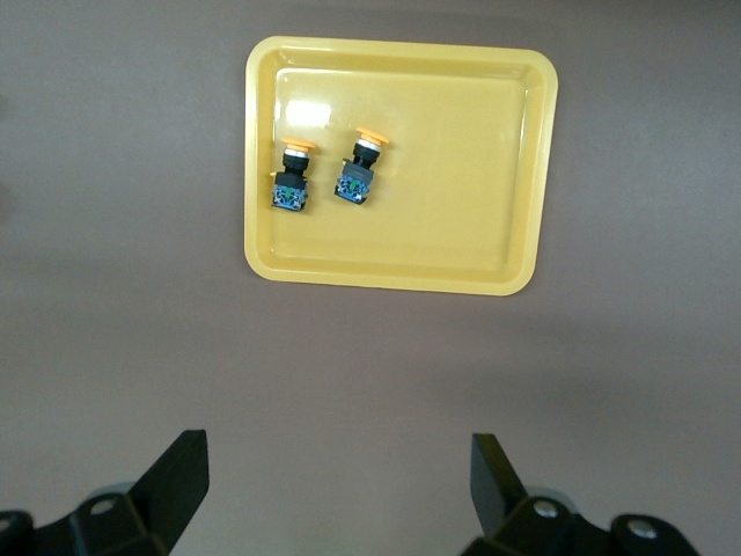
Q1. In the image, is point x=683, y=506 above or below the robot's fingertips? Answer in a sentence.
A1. Point x=683, y=506 appears below the robot's fingertips in the image.

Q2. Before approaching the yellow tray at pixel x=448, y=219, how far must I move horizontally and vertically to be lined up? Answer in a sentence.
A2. The move is 10.3 centimeters right and 8.8 centimeters up.

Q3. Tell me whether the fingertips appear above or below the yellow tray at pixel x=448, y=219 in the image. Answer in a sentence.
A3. In the image, the fingertips are below the yellow tray at pixel x=448, y=219.

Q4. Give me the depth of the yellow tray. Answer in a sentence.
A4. It's about 52.8 centimeters away.

